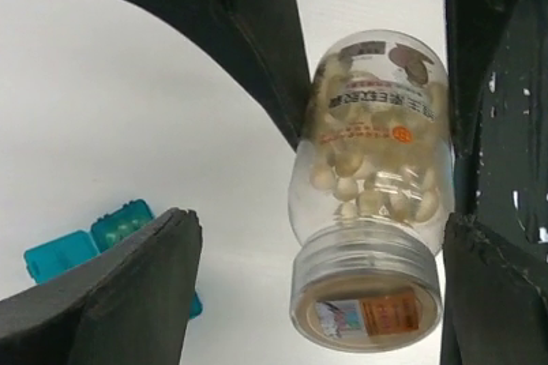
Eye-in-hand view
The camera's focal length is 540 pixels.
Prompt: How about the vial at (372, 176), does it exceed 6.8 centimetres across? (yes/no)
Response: no

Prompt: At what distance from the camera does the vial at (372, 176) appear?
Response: 14.8 centimetres

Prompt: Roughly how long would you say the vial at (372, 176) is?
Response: 10.2 centimetres

